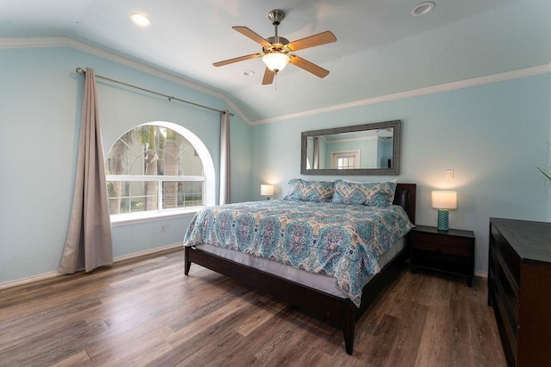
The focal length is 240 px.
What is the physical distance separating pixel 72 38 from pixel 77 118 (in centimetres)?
93

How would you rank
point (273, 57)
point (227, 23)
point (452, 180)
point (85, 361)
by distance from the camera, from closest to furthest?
1. point (85, 361)
2. point (273, 57)
3. point (227, 23)
4. point (452, 180)

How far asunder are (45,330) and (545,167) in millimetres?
5036

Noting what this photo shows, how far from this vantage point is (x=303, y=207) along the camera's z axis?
3.10 meters

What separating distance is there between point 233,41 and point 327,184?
2.44 meters

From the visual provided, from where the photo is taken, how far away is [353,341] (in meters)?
1.74

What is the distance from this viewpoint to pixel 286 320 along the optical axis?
207 centimetres

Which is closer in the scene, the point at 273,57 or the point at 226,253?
the point at 273,57

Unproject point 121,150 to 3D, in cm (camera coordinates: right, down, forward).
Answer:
(-238, -52, 375)

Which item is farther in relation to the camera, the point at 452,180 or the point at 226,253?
the point at 452,180

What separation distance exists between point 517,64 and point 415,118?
1.13 metres

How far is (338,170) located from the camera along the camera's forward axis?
4.18 meters

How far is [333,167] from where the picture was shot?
4.27 metres

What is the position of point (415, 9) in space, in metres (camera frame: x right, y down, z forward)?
(1.32, -1.64, 2.23)

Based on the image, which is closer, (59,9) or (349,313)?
(349,313)

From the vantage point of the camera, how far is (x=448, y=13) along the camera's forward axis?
2.28 m

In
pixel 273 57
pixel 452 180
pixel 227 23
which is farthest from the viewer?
pixel 452 180

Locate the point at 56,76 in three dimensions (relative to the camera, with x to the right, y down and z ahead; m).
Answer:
(-2.56, -1.26, 2.84)

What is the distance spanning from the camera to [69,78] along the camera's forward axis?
9.60ft

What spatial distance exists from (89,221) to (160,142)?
1.72 metres

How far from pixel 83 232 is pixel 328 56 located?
12.7 ft

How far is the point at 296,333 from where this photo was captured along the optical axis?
6.22 ft

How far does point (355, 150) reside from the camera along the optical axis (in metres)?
4.02
